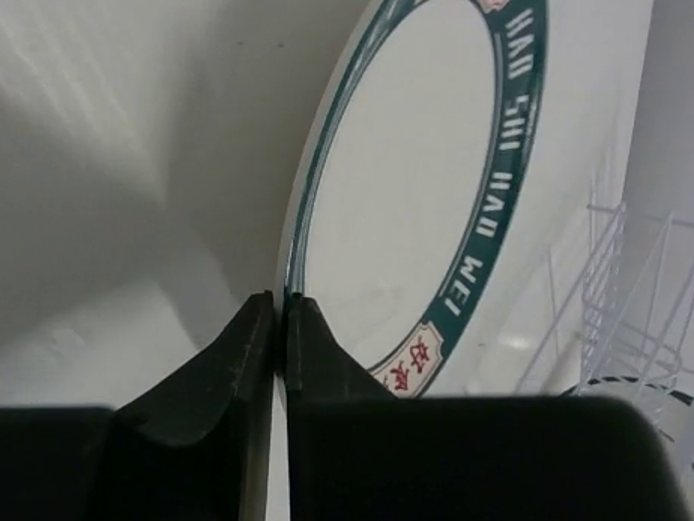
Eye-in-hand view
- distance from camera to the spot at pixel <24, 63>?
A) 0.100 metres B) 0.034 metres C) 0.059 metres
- A
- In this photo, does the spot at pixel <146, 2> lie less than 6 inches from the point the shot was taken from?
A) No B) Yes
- B
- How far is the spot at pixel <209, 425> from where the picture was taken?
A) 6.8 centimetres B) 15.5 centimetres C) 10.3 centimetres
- A
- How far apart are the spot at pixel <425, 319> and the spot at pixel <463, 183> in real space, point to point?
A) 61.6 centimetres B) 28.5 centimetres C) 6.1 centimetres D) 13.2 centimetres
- C
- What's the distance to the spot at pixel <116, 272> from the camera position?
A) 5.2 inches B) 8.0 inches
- A
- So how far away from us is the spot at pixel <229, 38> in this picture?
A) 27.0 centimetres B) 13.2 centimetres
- B
